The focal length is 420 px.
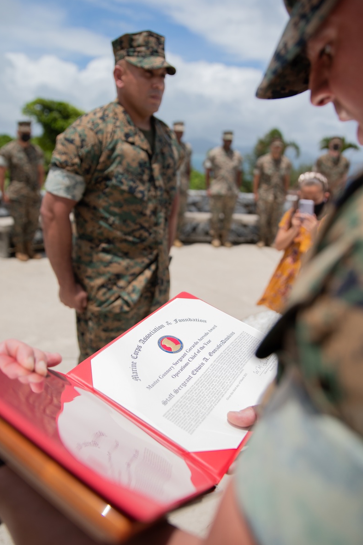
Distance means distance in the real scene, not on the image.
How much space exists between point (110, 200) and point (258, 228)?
7329 millimetres

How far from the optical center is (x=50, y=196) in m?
2.03

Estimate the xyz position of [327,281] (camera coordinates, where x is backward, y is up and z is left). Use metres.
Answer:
(-0.37, -0.01, -0.13)

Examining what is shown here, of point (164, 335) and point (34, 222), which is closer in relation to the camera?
point (164, 335)

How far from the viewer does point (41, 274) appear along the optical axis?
5838mm

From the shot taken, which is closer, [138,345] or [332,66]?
[332,66]

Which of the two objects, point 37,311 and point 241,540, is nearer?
point 241,540

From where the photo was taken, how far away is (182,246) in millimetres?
8249

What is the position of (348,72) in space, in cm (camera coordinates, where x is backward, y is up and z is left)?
(-50, 24, -20)

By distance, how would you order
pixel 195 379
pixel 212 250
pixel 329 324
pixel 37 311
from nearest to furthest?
pixel 329 324 → pixel 195 379 → pixel 37 311 → pixel 212 250

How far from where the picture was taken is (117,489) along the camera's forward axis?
1.66ft

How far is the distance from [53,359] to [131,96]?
166 cm

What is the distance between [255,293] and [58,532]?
5.35 metres

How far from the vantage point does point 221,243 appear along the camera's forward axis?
8.75 metres

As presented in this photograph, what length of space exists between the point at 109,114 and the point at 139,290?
907 millimetres

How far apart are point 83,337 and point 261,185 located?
7032 mm

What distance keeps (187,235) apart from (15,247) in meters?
3.38

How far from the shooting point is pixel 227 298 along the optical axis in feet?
18.0

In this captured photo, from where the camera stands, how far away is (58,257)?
217 centimetres

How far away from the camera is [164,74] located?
2.24 meters

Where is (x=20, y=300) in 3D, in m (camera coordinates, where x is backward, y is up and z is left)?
(-4.84, -0.32, 1.86)

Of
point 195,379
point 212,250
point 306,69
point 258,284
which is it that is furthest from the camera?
point 212,250

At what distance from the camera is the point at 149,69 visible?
2.12 meters
